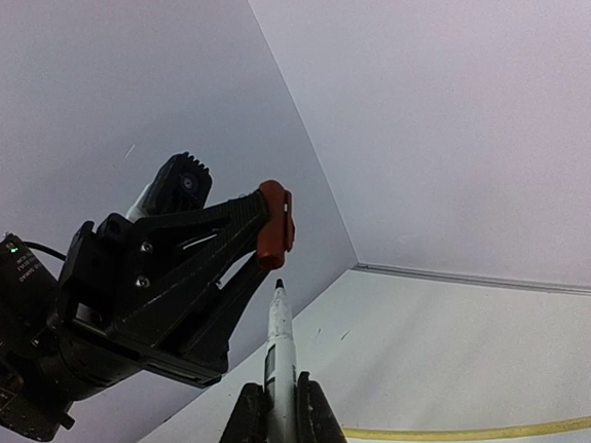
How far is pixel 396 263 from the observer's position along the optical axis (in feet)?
2.579

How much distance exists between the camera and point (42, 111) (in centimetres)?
45.8

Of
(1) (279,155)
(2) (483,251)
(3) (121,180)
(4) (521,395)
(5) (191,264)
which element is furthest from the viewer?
(1) (279,155)

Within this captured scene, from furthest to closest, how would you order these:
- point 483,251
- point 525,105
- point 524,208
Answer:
point 483,251, point 524,208, point 525,105

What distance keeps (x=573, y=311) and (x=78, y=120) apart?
2.755ft

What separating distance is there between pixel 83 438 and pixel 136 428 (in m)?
0.106

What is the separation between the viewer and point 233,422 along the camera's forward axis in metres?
0.070

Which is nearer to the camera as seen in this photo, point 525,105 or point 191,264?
point 191,264

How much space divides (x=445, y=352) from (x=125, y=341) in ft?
1.563

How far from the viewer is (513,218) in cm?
51.8

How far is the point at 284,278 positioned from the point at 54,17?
0.692 meters

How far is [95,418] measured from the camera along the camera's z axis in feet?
1.641

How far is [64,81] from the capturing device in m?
0.475

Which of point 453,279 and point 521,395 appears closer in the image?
point 521,395

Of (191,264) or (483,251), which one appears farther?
(483,251)

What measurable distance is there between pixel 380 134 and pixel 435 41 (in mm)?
213

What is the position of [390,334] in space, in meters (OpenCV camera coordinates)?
(0.163, 0.193, 0.572)

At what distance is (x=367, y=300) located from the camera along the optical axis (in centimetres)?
69.3

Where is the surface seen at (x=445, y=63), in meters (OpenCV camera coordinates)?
(0.232, -0.242, 0.476)

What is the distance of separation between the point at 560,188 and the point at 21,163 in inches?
32.95

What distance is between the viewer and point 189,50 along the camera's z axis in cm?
61.0

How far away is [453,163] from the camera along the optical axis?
22.01 inches

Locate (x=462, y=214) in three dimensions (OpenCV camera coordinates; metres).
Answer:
(0.301, -0.013, 0.595)
